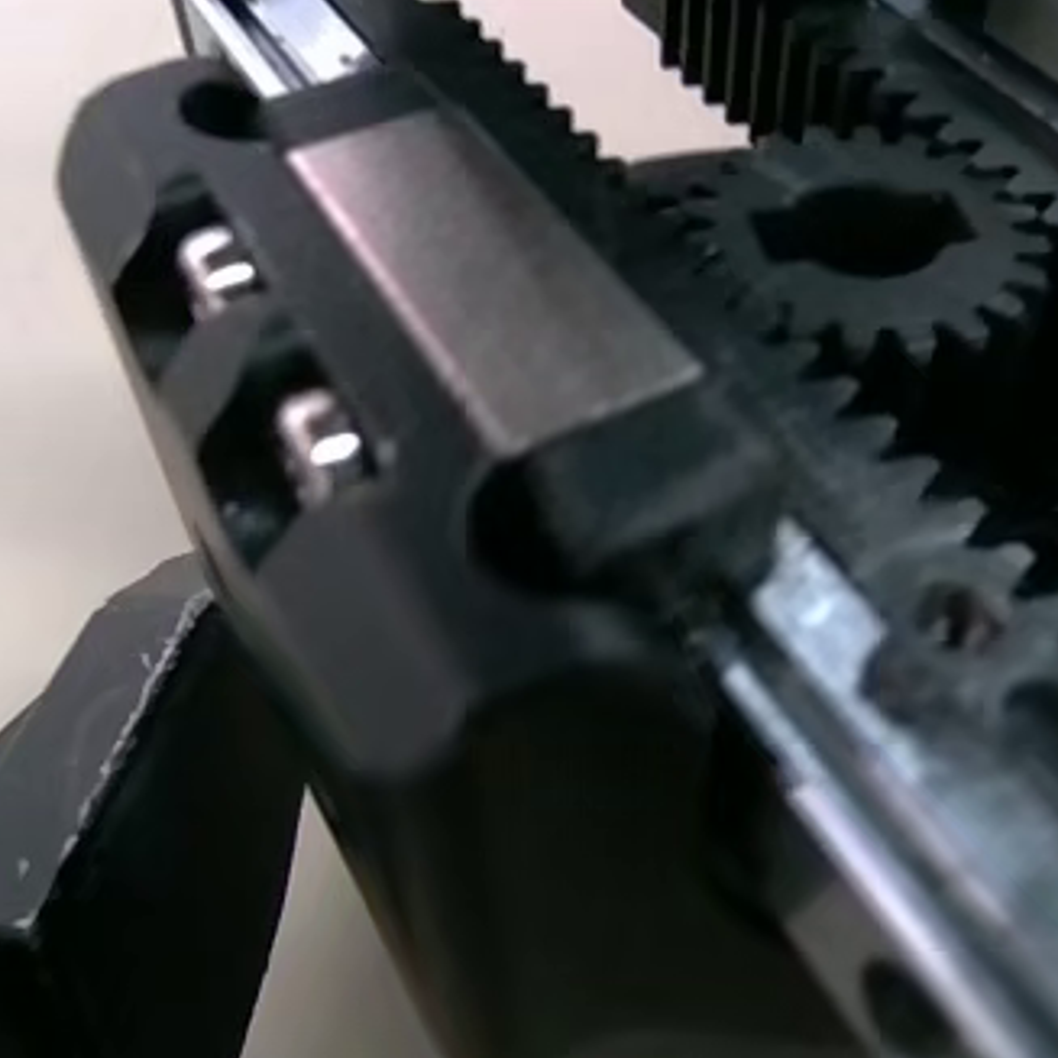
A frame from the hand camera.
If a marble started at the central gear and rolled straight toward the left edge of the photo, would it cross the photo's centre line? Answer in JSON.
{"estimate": "yes"}

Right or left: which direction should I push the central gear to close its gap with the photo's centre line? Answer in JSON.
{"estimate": "left"}

